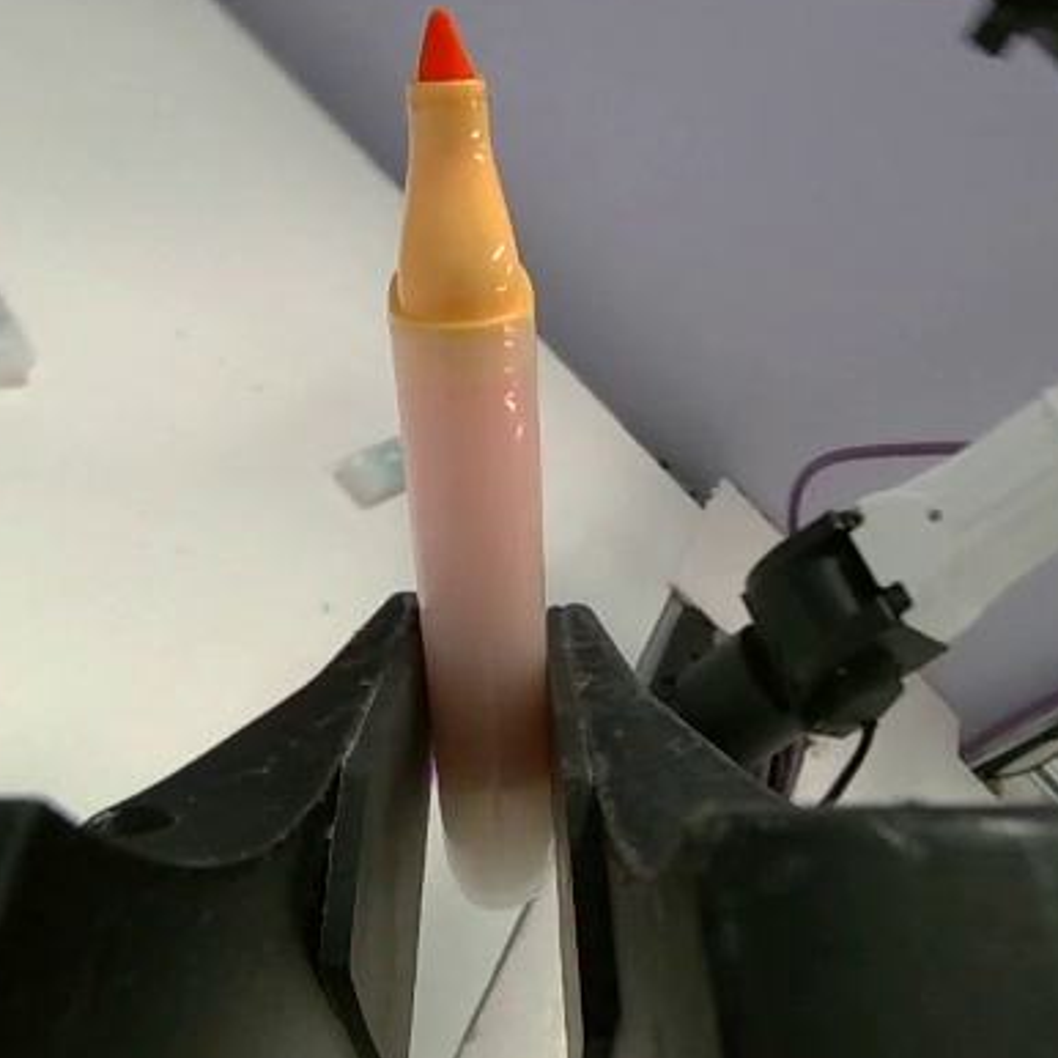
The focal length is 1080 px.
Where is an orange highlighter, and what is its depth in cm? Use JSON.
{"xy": [461, 289], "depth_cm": 9.6}
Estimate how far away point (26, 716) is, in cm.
33.1
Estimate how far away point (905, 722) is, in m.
0.774
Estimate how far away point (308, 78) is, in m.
0.818
